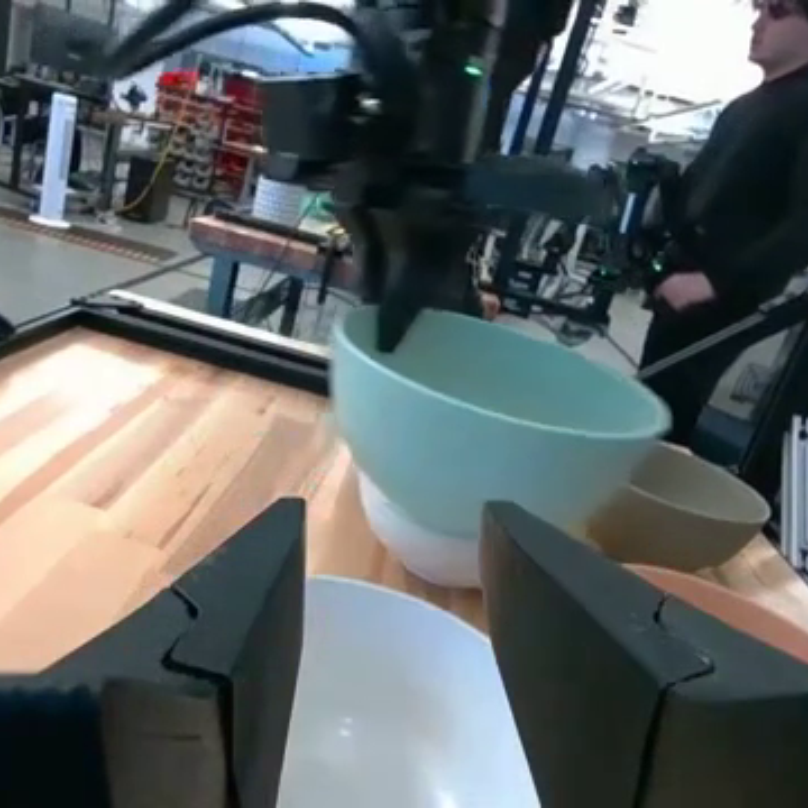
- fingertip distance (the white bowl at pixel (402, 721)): 23.2 cm
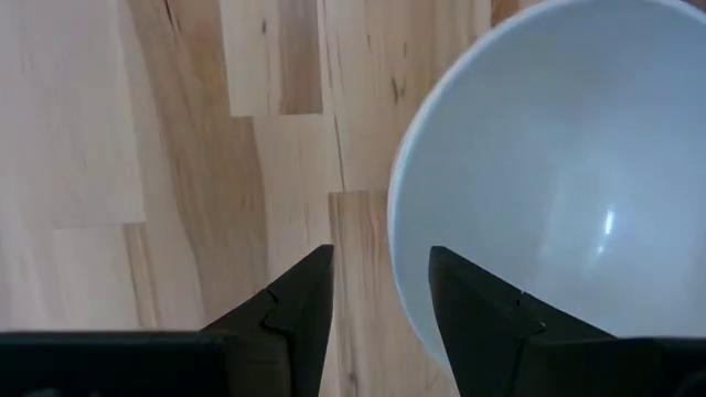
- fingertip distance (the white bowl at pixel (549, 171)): 13.0 cm
